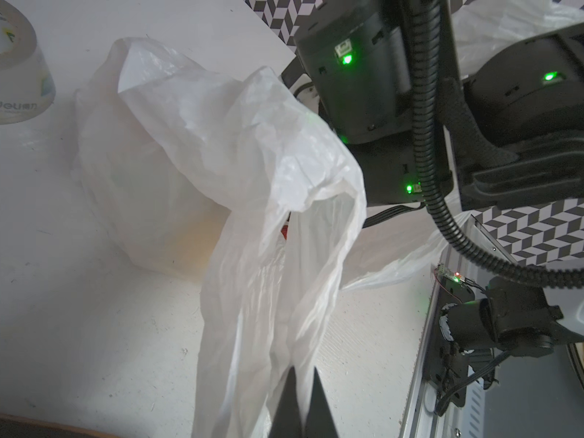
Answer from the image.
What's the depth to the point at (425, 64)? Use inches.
4.3 inches
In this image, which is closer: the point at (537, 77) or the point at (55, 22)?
the point at (537, 77)
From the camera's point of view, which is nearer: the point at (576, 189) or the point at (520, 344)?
the point at (576, 189)
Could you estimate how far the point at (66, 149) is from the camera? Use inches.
9.9 inches
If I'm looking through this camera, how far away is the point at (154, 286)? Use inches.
8.9 inches
